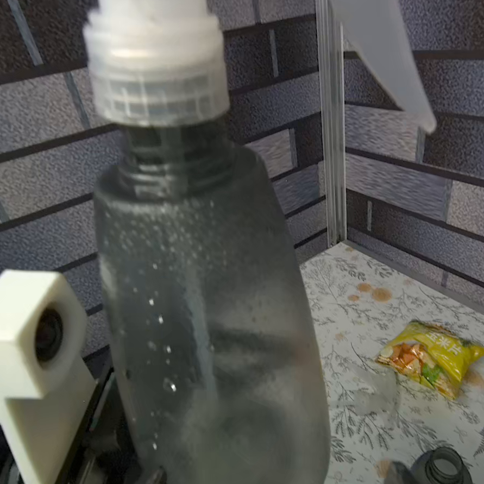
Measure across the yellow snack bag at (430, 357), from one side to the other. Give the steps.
Physical size ≈ 9.7 cm
Edges: (418, 382), (445, 328)
Size in the image = sqrt((445 - 418)^2 + (382 - 328)^2) = 60 px
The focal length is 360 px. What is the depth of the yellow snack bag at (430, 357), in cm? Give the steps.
Distance from the camera = focal length * physical size / size in the image = 360 * 9.7 / 60 = 58.2 cm
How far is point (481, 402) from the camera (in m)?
0.52
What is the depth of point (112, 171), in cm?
10.4
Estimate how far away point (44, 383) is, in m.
0.12
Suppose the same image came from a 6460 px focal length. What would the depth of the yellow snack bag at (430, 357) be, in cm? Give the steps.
Distance from the camera = focal length * physical size / size in the image = 6460 * 9.7 / 60 = 1044.4 cm
